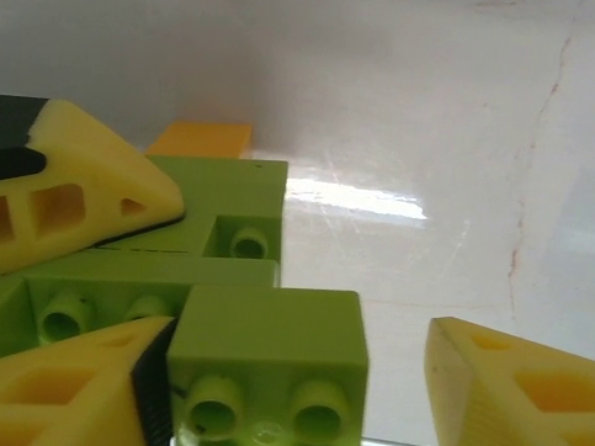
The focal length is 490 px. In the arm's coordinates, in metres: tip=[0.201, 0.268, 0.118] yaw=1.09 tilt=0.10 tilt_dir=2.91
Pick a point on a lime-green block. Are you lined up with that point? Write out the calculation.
Lime-green block: at (267, 364)
Spot straight below the gripper: (301, 337)
Offset right in the picture ~ -0.005 m
Offset up in the picture ~ 0.012 m (as if seen from straight overhead; perspective puts the point's pixel below the landing spot)
Picture right, in the arm's axes = (cos(yaw), sin(yaw)) = (cos(1.09), sin(1.09)) = (0.462, 0.887)
Picture up, in the arm's axes = (-sin(yaw), cos(yaw)) = (-0.887, 0.462)
Move = offset right * picture right + offset up * picture up = -0.005 * (0.462, 0.887) + 0.012 * (-0.887, 0.462) = (-0.013, 0.001) m
Goal = tip + move = (0.201, 0.268) + (-0.013, 0.001) = (0.188, 0.269) m
Distance to move = sqrt((-0.013)**2 + 0.001**2) = 0.013 m
Lined up (within 0.02 m)? 0.013 < 0.02, so yes
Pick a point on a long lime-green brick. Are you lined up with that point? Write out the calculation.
Long lime-green brick: at (232, 195)
Spot straight below the gripper: (301, 337)
Offset right in the picture ~ -0.019 m
Offset up in the picture ~ 0.013 m
Picture right, in the arm's axes = (cos(yaw), sin(yaw)) = (cos(1.09), sin(1.09)) = (0.462, 0.887)
Picture up, in the arm's axes = (-sin(yaw), cos(yaw)) = (-0.887, 0.462)
Move = offset right * picture right + offset up * picture up = -0.019 * (0.462, 0.887) + 0.013 * (-0.887, 0.462) = (-0.020, -0.011) m
Goal = tip + move = (0.201, 0.268) + (-0.020, -0.011) = (0.181, 0.257) m
Distance to move = sqrt((-0.020)**2 + (-0.011)**2) = 0.023 m
Lined up (within 0.02 m)? 0.023 >= 0.02, so no
